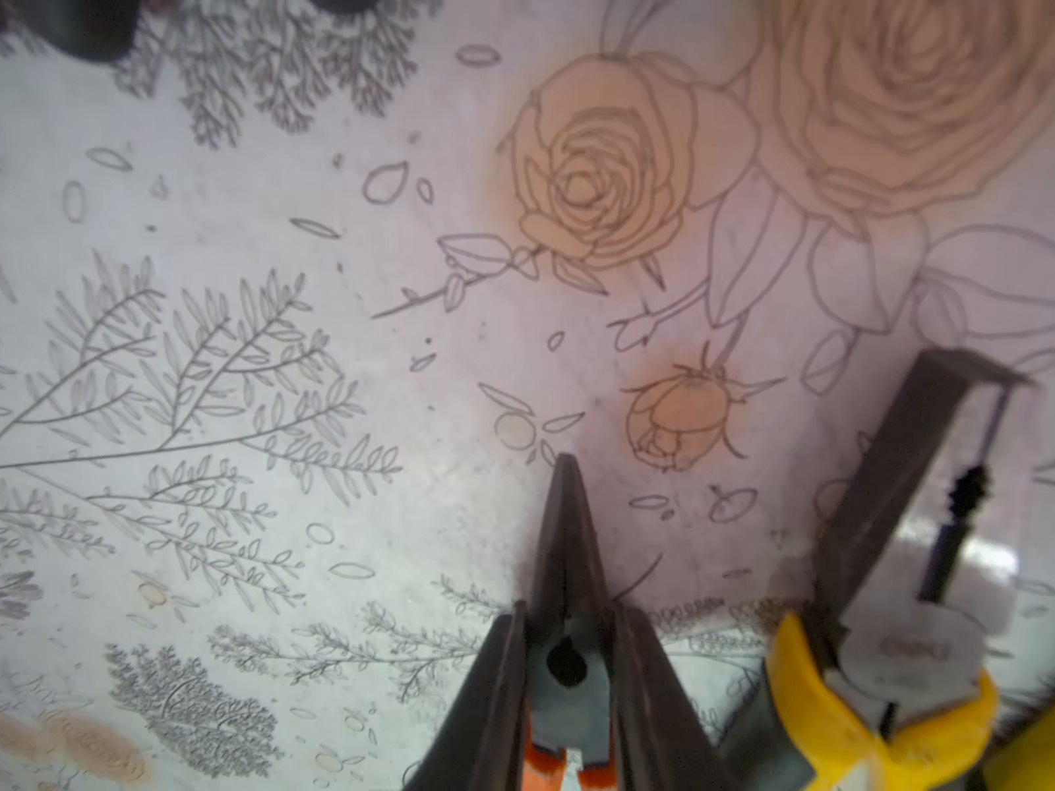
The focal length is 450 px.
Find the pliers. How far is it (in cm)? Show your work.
Location: (572, 682)
Endpoints: (570, 455), (570, 749)
Span in the image = 749 - 455 = 294 px
Physical span ≈ 6.0 cm
Distance = focal length × physical span / span in the image = 450 × 6.0 / 294 = 9.2 cm
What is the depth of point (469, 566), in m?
0.103
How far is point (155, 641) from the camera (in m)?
0.130
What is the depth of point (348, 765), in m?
0.148
